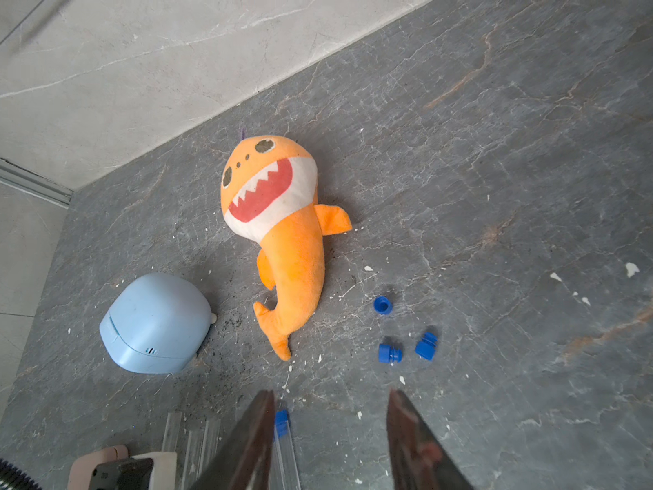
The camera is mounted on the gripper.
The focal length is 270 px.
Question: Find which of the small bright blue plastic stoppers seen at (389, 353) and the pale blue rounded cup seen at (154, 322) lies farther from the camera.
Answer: The pale blue rounded cup lies farther out.

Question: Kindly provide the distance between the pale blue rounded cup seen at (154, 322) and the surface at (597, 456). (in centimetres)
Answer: The distance is about 38.3 cm.

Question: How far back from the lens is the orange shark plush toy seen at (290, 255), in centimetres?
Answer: That's 27.1 cm.

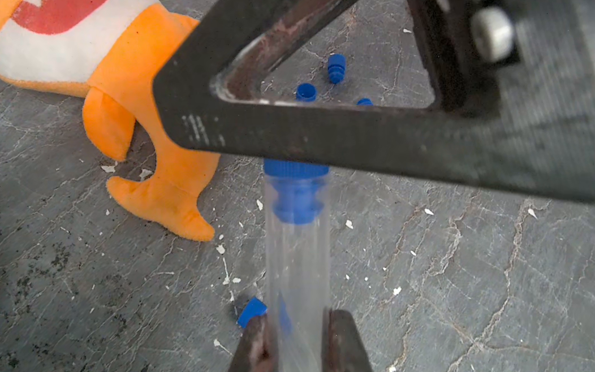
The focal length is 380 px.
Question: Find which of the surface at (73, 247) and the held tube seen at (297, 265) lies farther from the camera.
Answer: The surface at (73, 247) lies farther out.

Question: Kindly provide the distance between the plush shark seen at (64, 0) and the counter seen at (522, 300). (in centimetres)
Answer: The distance is about 33.3 cm.

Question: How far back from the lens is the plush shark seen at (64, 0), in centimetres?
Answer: That's 21.4 cm.

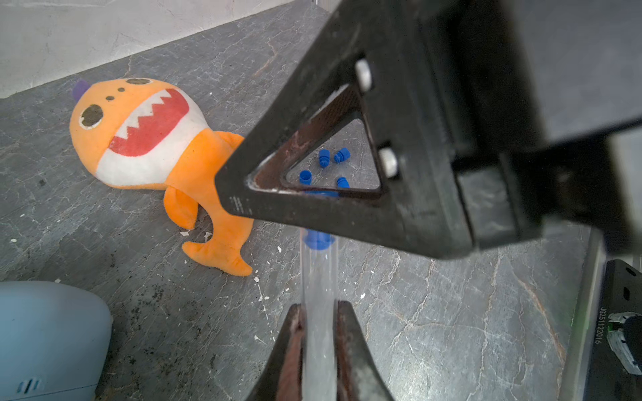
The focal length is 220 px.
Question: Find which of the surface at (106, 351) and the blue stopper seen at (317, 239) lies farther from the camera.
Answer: The surface at (106, 351) lies farther out.

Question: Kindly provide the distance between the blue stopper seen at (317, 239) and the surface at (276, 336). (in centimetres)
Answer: The distance is about 17.4 cm.

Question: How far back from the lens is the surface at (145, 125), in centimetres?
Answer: That's 20.8 cm.

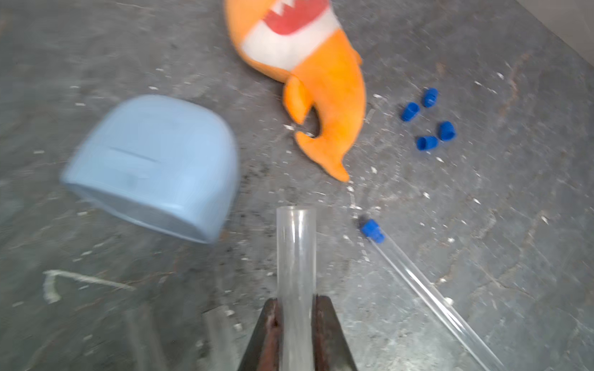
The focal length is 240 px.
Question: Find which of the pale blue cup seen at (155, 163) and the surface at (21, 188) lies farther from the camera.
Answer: The surface at (21, 188) lies farther out.

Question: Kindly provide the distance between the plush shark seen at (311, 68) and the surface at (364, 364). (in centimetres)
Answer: The distance is about 25.4 cm.

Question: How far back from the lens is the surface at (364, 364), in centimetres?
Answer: That's 19.9 cm.

